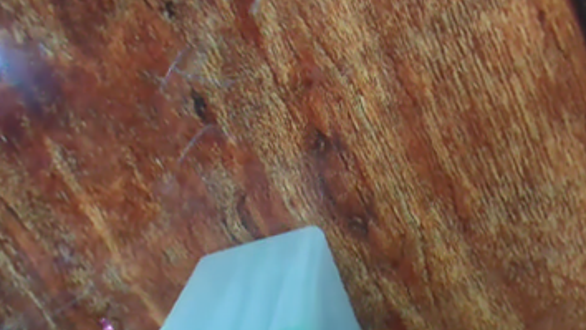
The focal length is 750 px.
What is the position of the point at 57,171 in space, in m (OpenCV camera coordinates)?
(-0.138, 0.004, 0.449)

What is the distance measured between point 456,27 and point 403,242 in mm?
133

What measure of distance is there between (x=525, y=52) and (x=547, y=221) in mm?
105

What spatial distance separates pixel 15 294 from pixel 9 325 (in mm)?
24

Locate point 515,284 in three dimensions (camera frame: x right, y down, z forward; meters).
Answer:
(0.139, 0.074, 0.458)

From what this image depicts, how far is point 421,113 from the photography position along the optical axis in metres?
0.42

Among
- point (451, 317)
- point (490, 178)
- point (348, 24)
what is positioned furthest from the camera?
point (451, 317)

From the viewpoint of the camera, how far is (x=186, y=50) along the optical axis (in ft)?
1.37

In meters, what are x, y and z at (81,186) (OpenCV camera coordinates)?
(-0.125, 0.013, 0.451)

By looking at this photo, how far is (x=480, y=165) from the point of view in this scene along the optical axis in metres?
0.43

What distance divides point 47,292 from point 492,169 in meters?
0.28

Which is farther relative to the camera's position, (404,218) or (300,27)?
(404,218)

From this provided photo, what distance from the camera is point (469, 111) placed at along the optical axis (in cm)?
41.9

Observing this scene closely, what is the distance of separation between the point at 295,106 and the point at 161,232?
0.12 metres

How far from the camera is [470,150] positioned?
1.403 ft

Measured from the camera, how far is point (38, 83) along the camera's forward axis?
0.43 meters

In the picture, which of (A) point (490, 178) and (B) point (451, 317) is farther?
(B) point (451, 317)

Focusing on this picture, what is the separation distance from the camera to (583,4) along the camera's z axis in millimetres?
395

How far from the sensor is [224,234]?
45.7 centimetres

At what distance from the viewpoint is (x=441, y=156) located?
16.92 inches

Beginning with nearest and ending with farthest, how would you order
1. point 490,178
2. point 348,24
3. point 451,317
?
point 348,24 < point 490,178 < point 451,317

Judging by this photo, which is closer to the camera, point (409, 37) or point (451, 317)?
point (409, 37)

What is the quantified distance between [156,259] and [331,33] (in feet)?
0.58
